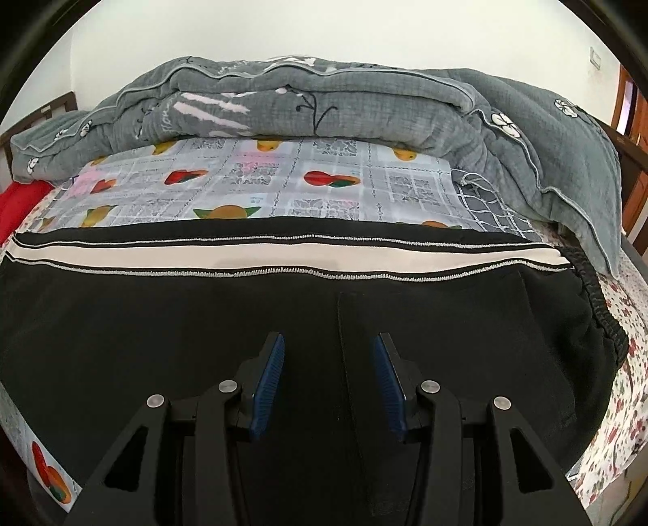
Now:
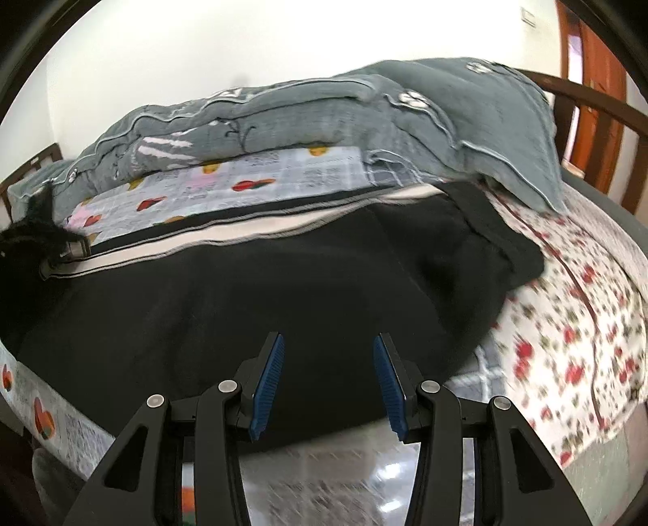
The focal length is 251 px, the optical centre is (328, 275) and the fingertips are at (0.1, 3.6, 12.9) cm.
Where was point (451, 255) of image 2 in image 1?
[588, 342]
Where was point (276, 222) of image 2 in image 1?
[402, 257]
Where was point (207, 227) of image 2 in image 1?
[299, 241]
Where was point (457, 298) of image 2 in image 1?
[591, 390]
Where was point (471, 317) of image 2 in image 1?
[598, 404]
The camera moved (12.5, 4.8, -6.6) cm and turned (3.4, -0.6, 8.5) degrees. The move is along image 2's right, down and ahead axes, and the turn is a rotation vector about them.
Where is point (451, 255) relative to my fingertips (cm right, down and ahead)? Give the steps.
Same point in image 1: (588, 342)
Lens distortion: too large to triangulate
Estimated depth ~ 17.4 cm
Right of the camera ~ 9.4 cm
Down from the camera ~ -1.6 cm
Offset = (right, down, depth) - fingertips = (9.4, -1.6, 17.4) - (0.1, 3.6, 12.9) = (9.3, -5.2, 4.5) cm
Would the fingertips close on that exact spot? no
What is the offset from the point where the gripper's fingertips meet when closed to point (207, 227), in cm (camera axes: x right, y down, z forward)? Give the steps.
Same point in image 1: (299, 241)
Lens distortion: too large to triangulate
Estimated depth ~ 28.2 cm
Right of the camera ~ -15.1 cm
Down from the camera ~ -6.1 cm
Offset = (right, down, depth) - fingertips = (-15.1, -6.1, 28.2) - (0.1, 3.6, 12.9) = (-15.2, -9.7, 15.3) cm
Would the fingertips close on that exact spot? no
